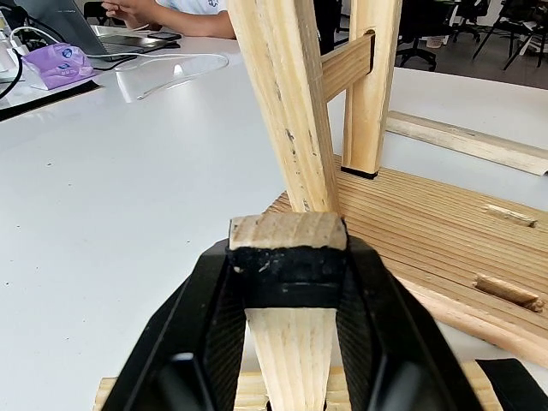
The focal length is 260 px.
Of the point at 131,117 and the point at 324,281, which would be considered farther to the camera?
the point at 131,117

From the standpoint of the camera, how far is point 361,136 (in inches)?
9.09

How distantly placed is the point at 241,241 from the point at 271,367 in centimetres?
5.7

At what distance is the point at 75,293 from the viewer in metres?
0.188

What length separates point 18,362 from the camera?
154mm

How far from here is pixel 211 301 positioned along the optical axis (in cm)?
6.1

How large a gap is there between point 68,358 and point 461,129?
1.383 feet

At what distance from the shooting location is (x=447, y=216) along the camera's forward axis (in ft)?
0.654

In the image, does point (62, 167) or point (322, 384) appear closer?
point (322, 384)

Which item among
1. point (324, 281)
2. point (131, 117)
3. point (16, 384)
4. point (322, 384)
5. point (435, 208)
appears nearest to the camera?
point (324, 281)

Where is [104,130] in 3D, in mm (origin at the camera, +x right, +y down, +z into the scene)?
(-249, -128, 362)

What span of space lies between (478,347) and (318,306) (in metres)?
0.131

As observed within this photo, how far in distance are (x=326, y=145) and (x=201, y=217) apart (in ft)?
0.463

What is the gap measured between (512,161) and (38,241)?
1.546 feet

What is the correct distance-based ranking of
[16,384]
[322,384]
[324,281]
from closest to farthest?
[324,281] < [322,384] < [16,384]

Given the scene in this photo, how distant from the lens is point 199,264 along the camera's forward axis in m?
0.072

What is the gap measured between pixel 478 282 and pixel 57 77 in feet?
2.463

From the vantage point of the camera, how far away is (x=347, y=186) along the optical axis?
23.3cm

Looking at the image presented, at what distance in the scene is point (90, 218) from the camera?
0.241 meters

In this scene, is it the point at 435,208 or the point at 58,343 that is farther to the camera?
the point at 435,208

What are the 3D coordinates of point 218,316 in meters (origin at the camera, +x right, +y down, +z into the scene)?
(-0.015, 0.022, 0.061)

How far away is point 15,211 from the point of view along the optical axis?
9.72 inches

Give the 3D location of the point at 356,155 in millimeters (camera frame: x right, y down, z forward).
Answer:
(68, -62, 241)
